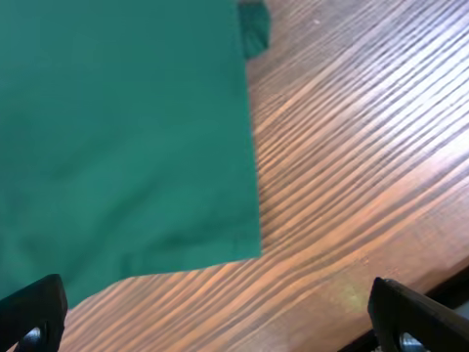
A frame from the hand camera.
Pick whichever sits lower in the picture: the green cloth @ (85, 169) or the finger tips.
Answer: The finger tips
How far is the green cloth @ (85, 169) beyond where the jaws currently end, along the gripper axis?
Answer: About 0.128 m
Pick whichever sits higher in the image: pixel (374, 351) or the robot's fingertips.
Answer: The robot's fingertips
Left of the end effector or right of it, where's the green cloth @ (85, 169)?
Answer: Left
